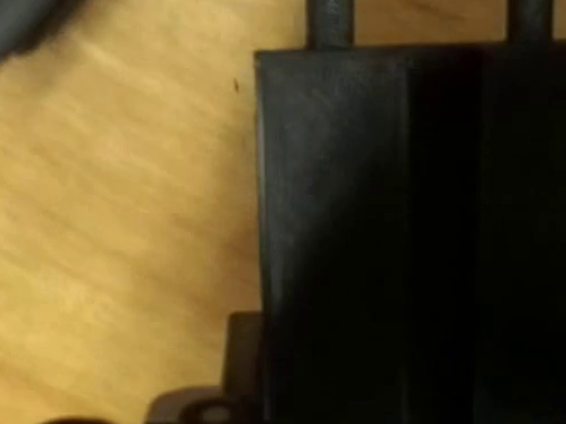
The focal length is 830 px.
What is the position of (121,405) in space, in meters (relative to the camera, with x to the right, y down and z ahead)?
(-0.051, 0.062, 0.263)

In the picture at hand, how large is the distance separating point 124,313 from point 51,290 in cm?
2.3

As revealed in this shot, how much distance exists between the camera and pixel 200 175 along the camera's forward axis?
24.6cm

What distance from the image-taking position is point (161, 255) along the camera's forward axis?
0.252m

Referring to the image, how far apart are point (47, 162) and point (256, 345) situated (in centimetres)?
12.3

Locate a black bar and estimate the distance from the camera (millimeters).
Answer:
[334, 206], 141 millimeters

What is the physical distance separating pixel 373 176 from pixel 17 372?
164 millimetres

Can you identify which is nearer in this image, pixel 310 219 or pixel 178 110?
pixel 310 219

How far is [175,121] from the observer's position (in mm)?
242

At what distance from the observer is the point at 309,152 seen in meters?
0.139

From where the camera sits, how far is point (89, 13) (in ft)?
0.765

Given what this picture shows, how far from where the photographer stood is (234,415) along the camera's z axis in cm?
11.9

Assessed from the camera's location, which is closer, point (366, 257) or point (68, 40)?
point (366, 257)

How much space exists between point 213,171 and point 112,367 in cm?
7.1

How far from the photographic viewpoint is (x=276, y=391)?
148 mm

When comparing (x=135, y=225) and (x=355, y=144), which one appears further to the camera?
(x=135, y=225)

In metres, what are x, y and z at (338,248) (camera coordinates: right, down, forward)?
(0.010, 0.006, 0.143)

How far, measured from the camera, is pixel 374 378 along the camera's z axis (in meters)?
0.148
